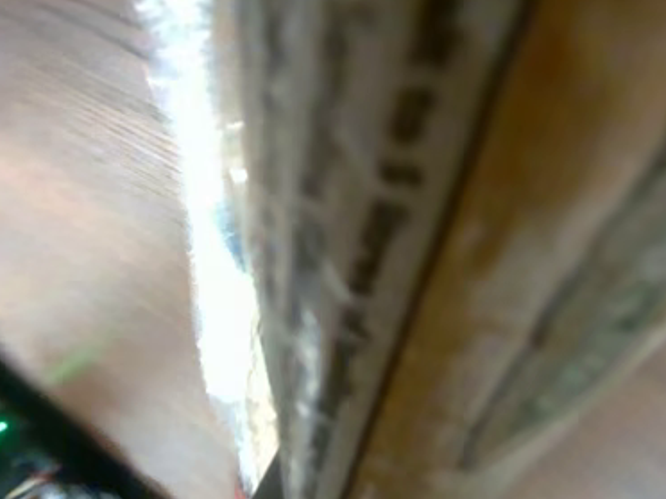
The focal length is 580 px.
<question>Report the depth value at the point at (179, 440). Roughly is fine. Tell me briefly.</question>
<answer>The depth of the point at (179, 440) is 29 cm.</answer>
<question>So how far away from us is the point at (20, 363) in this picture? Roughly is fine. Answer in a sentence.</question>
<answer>The range from the camera to the point at (20, 363) is 42 cm.</answer>
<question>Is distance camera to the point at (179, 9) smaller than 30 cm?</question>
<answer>Yes</answer>
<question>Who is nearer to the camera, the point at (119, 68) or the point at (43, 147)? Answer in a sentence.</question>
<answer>Of the point at (119, 68) and the point at (43, 147), the camera is closer to the point at (119, 68).</answer>
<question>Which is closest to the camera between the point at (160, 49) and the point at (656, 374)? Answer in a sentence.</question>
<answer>Looking at the point at (160, 49) and the point at (656, 374), the camera sits closer to the point at (656, 374).</answer>
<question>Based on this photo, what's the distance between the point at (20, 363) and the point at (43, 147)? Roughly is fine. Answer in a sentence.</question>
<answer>A string stretched from the point at (20, 363) to the point at (43, 147) would measure 27 cm.</answer>
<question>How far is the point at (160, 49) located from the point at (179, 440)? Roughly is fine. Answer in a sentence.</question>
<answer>As the crow flies, the point at (160, 49) to the point at (179, 440) is 21 cm.</answer>
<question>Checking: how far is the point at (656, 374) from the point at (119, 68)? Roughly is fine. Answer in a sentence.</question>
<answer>The actual distance between the point at (656, 374) and the point at (119, 68) is close to 15 cm.</answer>
